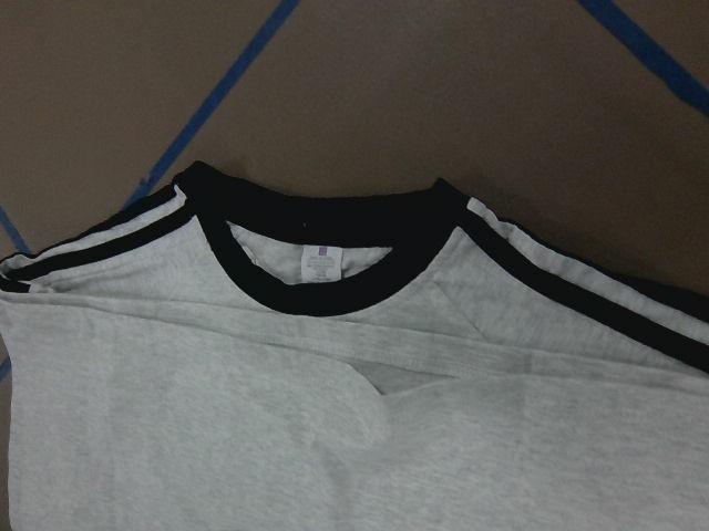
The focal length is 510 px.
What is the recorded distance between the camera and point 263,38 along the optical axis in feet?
1.033

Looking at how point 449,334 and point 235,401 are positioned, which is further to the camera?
point 235,401

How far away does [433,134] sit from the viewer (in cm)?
27.7

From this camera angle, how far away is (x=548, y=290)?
257 millimetres

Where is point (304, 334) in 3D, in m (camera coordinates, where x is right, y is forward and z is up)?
(-0.032, 0.312, -0.043)

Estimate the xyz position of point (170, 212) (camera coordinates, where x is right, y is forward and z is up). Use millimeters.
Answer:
(-125, 345, 34)

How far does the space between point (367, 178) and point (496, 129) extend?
0.075 m

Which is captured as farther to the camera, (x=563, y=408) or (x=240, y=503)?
(x=240, y=503)

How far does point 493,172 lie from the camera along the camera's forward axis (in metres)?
0.266

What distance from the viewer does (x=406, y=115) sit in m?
0.283

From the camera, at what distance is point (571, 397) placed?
257 millimetres

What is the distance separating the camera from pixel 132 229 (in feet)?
1.179

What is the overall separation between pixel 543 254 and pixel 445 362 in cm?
7.8

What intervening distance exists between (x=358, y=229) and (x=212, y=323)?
12.1 centimetres

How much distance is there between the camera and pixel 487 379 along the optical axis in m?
0.273

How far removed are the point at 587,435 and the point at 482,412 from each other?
0.052 meters

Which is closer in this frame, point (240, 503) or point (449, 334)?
point (449, 334)

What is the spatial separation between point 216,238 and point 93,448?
196mm

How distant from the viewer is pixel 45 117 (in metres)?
0.393

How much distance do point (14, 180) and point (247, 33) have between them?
0.238 m

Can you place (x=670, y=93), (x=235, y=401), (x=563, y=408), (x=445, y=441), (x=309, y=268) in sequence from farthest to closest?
(x=235, y=401)
(x=309, y=268)
(x=445, y=441)
(x=563, y=408)
(x=670, y=93)

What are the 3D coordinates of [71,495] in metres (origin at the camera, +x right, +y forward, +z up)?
(-0.221, 0.397, -0.180)

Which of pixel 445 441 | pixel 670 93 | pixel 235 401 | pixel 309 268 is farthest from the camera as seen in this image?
pixel 235 401
